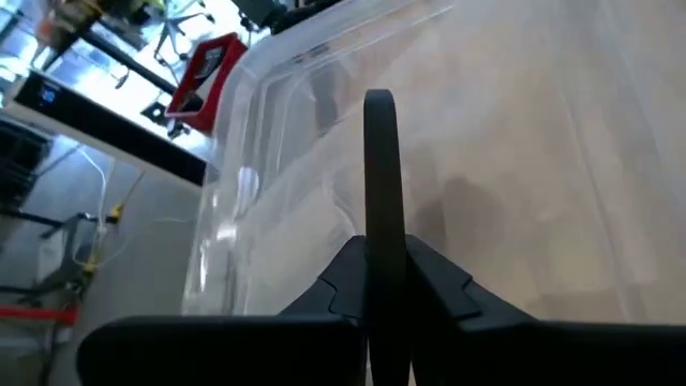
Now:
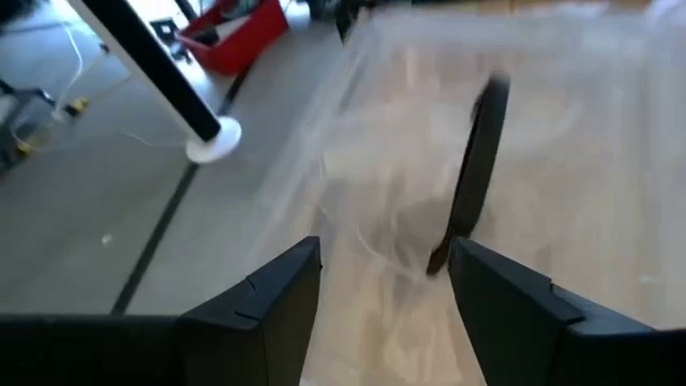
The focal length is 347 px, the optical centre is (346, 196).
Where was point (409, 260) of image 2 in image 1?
hidden
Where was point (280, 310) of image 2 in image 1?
on the gripper
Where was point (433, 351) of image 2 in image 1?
hidden
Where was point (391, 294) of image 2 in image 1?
hidden
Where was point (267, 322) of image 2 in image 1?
on the gripper
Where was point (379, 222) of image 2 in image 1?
hidden
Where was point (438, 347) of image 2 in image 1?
hidden
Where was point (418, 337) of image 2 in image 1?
hidden
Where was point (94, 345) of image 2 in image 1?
on the gripper
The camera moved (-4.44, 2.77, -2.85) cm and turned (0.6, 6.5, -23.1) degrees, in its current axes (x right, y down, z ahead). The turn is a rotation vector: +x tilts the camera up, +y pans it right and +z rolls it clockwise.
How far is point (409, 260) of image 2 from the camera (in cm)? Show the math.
Match in image 1: hidden, so can't triangulate
Estimated depth ≈ 32.2 cm
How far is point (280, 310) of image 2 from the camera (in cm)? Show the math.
Match in image 1: it moves with the camera, so can't triangulate
Estimated depth ≈ 6.7 cm
